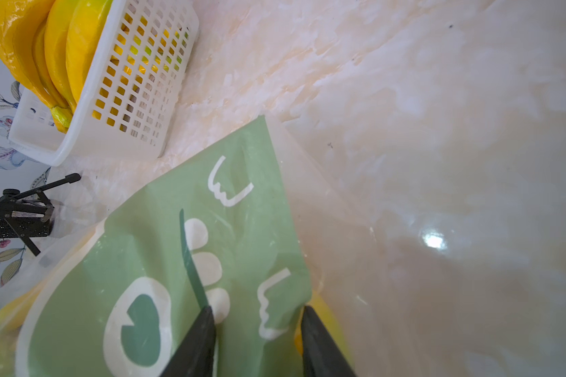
Name the side of the green zip strip seen at column 192, row 274 where the banana seen at column 91, row 12 is, right or left. Answer: left
Suppose a half-photo thumbnail must exclude the banana seen at column 91, row 12. Which half, left or right, should it show? Answer: right
If the basket seen at column 131, row 88 must end up exactly halfway across the photo, which way does it travel, right or left? Answer: right
